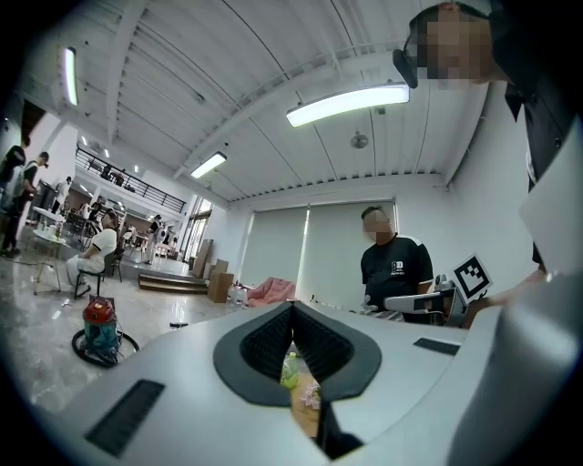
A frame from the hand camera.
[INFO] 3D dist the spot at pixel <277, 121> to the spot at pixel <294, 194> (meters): 1.6
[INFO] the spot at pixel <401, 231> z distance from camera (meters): 1.9
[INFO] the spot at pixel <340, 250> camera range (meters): 2.4
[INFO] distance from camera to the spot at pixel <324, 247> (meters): 2.6
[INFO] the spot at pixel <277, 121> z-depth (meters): 1.5
